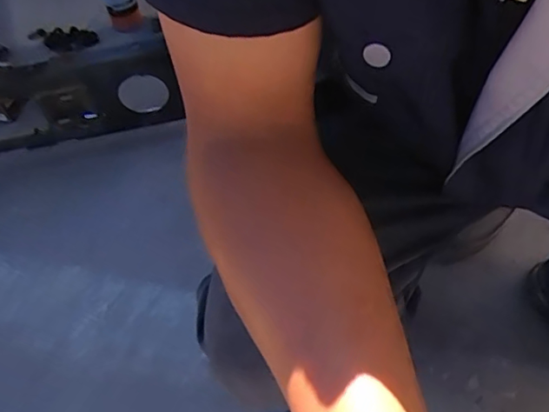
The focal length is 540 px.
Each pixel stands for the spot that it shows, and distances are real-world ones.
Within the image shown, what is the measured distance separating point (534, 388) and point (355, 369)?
563mm

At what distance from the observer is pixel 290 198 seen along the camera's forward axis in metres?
0.271

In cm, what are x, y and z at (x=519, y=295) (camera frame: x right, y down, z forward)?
(35.2, 12.7, 75.1)

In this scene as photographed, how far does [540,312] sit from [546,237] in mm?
139

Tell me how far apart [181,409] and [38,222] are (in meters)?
0.402

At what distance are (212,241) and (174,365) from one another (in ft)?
1.751

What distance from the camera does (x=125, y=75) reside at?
0.873 meters

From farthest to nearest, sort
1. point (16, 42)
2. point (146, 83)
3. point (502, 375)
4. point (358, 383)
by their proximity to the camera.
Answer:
1. point (16, 42)
2. point (146, 83)
3. point (502, 375)
4. point (358, 383)

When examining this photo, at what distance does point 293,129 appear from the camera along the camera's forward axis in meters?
0.290

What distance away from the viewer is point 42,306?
0.828 metres

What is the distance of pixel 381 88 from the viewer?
0.300 m

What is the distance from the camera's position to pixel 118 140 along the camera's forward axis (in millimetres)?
942

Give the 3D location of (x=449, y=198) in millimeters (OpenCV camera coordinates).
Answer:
(131, -5, 396)

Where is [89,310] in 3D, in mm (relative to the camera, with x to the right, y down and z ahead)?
(-269, 154, 811)

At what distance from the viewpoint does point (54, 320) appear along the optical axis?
0.811 meters

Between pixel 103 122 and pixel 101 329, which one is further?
pixel 103 122

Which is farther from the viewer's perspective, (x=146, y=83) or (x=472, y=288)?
(x=146, y=83)

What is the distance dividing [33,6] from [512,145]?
1.236 meters

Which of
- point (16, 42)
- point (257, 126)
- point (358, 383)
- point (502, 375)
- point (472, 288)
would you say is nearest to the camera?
point (358, 383)

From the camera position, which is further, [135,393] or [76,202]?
[76,202]

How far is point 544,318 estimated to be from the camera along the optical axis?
2.344 ft

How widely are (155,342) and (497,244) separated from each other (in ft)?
1.740

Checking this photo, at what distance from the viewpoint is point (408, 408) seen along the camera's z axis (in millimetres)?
232
